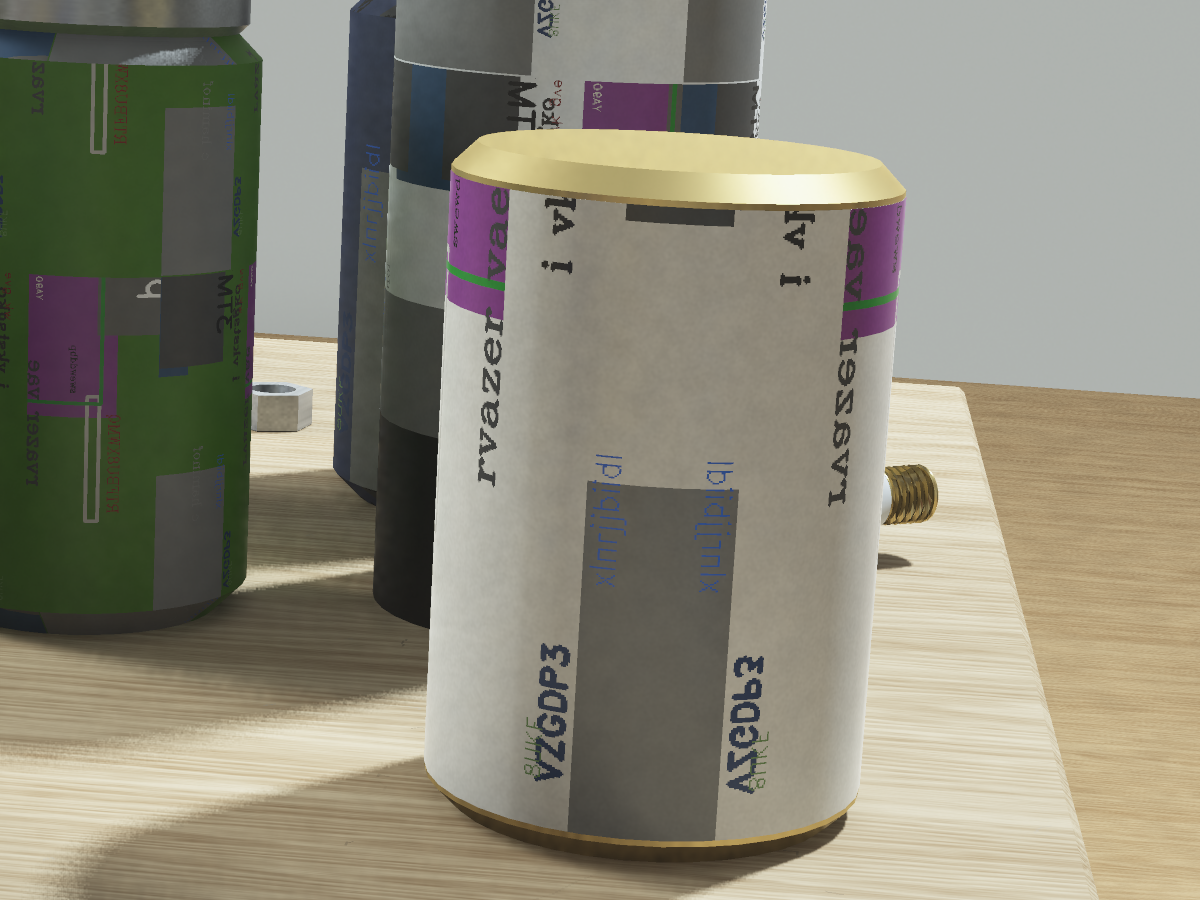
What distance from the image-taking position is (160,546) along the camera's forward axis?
54.4 centimetres

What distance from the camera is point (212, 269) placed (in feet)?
1.774

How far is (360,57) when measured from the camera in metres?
0.652

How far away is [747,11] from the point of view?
55.1cm

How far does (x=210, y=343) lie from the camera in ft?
1.784

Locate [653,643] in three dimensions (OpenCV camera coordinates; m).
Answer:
(0.008, 0.030, 0.428)

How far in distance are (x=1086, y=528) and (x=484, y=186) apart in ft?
11.660

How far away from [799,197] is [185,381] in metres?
0.166

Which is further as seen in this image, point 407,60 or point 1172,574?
point 1172,574

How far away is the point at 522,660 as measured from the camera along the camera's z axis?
43.5 cm

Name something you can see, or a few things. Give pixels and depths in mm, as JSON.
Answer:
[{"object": "can", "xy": [659, 488], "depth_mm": 423}]

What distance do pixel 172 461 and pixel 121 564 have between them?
0.074ft

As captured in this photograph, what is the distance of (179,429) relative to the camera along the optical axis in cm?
54.2

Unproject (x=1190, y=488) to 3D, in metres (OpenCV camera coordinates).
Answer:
(0.902, 0.059, 4.221)

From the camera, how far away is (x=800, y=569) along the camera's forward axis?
43.3 centimetres

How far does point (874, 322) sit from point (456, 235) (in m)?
0.068

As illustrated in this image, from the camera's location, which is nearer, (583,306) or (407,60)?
(583,306)

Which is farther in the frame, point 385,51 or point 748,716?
point 385,51
